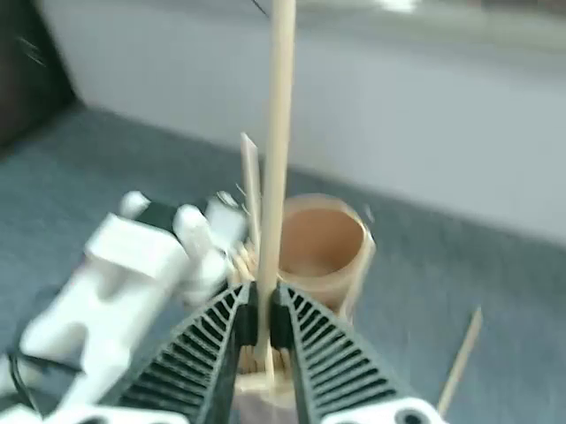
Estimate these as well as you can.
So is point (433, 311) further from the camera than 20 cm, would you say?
yes

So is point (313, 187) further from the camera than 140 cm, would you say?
no

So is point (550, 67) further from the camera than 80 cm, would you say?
no

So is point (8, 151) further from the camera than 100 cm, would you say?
no

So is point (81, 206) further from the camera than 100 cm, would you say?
no

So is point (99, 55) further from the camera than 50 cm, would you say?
yes

